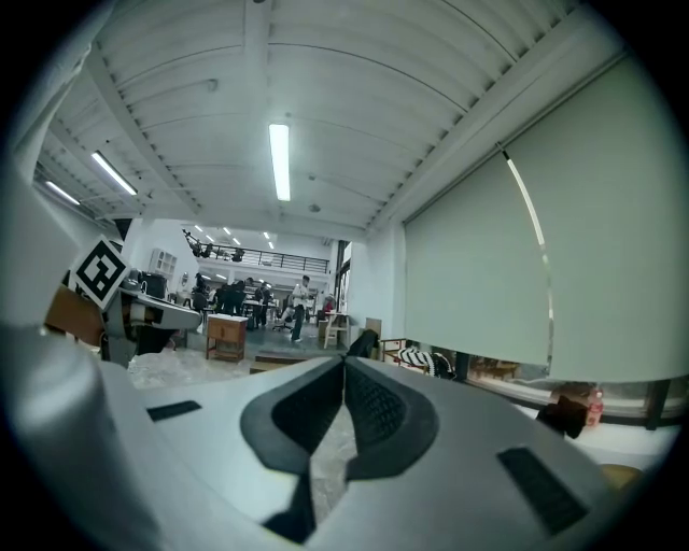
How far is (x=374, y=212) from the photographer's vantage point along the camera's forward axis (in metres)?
2.893

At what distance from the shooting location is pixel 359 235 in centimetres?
348.8

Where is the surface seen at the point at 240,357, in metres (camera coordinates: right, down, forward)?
(-1.874, 1.408, 2.383)

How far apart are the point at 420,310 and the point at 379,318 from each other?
30.91 inches

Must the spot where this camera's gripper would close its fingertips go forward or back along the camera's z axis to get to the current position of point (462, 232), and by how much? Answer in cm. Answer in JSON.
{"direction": "forward", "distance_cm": 133.3}

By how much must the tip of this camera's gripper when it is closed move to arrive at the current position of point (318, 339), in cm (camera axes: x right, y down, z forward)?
(-73.7, 150.7, 380.0)

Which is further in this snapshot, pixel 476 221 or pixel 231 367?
pixel 231 367

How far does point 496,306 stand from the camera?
1.027 metres

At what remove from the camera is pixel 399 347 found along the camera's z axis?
2.051 meters

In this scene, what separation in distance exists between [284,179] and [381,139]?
1.206 m

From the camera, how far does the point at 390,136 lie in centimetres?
142.1

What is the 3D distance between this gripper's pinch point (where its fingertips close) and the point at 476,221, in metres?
1.799

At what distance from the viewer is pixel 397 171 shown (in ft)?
6.268

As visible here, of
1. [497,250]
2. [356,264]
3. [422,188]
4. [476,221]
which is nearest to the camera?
[497,250]

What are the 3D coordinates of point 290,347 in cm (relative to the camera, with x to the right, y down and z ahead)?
(-117.6, 142.2, 307.7)

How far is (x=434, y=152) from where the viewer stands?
146.4 centimetres

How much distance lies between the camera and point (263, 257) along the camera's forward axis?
15.129 ft

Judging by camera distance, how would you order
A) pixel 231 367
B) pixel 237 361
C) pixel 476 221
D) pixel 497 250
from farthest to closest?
pixel 237 361
pixel 231 367
pixel 476 221
pixel 497 250

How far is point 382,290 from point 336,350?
1.644 meters

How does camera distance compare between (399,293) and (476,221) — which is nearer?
(476,221)

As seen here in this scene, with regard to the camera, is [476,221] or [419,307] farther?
[419,307]

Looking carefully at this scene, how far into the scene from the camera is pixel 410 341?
2.156m

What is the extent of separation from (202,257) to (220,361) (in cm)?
404.5

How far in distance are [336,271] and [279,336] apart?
232.1 centimetres

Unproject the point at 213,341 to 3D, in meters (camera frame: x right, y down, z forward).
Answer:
(-2.484, 1.192, 2.404)

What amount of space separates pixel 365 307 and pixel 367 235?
150.6 cm

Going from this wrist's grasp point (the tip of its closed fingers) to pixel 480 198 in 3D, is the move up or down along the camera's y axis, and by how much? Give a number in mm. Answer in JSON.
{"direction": "up", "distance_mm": 813}
